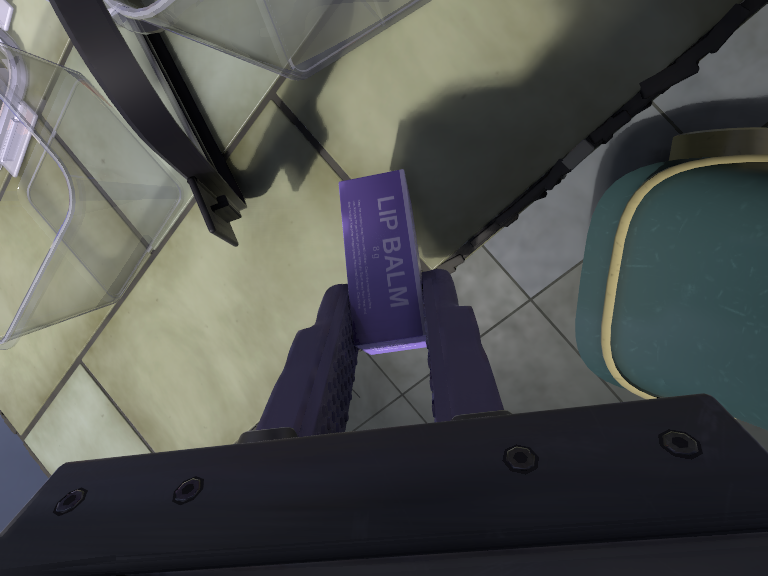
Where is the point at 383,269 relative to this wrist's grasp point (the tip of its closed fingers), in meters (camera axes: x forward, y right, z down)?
(-0.013, -0.003, -0.011)

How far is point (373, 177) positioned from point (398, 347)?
0.214ft

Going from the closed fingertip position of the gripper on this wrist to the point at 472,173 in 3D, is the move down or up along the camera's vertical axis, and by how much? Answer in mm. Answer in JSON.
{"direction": "up", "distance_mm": 60}

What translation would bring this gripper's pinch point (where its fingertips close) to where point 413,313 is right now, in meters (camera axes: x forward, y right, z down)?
(-0.019, 0.007, 0.004)

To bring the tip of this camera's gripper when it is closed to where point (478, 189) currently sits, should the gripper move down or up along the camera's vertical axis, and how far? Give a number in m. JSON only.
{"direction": "up", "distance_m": 0.053}

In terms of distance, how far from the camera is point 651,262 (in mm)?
529

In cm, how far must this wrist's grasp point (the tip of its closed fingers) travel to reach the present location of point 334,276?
8.3

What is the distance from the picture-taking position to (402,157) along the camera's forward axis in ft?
0.666

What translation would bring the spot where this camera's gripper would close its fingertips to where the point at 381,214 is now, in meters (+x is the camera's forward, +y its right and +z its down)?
(-0.007, -0.004, -0.031)

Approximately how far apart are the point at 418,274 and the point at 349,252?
0.027 meters

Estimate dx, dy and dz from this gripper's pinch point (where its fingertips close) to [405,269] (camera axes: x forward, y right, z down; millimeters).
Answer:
(-14, 5, -11)

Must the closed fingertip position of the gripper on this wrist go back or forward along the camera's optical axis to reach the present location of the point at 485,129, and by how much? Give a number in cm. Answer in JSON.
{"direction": "forward", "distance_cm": 3.5}

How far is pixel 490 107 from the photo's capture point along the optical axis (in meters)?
0.185

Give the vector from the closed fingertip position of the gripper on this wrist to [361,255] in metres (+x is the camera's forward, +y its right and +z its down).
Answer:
(-0.010, -0.011, -0.016)

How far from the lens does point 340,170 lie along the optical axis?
0.216 metres

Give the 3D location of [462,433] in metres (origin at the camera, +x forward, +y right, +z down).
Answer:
(0.061, 0.012, 0.022)

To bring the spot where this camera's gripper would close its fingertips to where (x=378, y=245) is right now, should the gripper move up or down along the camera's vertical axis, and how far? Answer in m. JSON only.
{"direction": "up", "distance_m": 0.020}

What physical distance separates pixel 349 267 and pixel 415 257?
0.94 inches

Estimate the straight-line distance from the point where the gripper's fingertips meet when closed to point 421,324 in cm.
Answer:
2.4

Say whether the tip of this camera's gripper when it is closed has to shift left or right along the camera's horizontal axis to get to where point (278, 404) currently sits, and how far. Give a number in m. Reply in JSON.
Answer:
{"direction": "left", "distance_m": 0.028}
